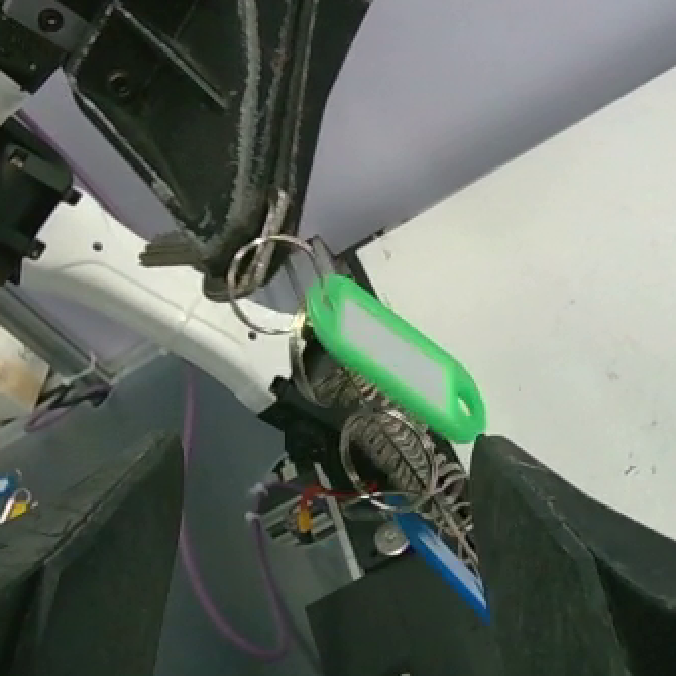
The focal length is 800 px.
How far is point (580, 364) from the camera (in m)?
0.644
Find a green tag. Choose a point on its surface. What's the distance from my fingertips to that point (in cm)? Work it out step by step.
Where the fingertips would meet: at (325, 448), depth ≈ 14.9 cm
Green tag: at (396, 352), depth ≈ 15.4 cm
Ahead = object depth - fingertip depth = 15.4 - 14.9 = 0.5 cm
Right of the fingertips ≈ 1.4 cm
Down from the fingertips ≈ -1.8 cm
Straight-line distance = √(ahead² + right² + down²) = √(0.5² + 1.4² + (-1.8)²) = 2.3 cm
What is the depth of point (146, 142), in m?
0.185
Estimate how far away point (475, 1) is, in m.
0.734
